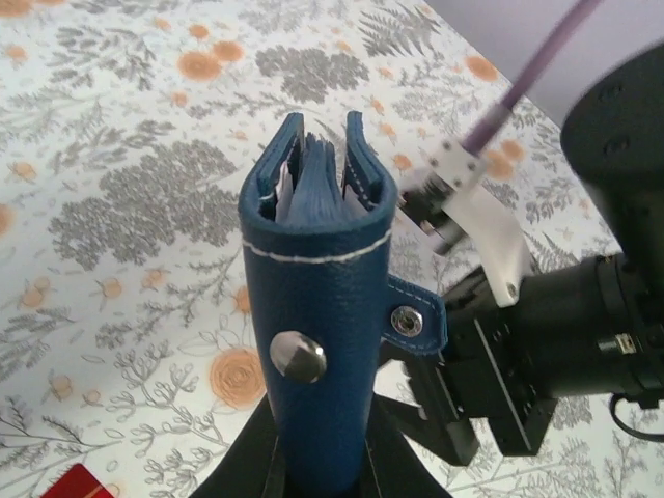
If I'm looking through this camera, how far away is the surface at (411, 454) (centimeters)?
6.3 cm

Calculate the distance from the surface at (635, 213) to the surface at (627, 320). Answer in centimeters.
6.5 cm

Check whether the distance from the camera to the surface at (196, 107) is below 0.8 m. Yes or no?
yes

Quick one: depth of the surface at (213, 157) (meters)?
0.382 m

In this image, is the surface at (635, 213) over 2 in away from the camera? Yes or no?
yes

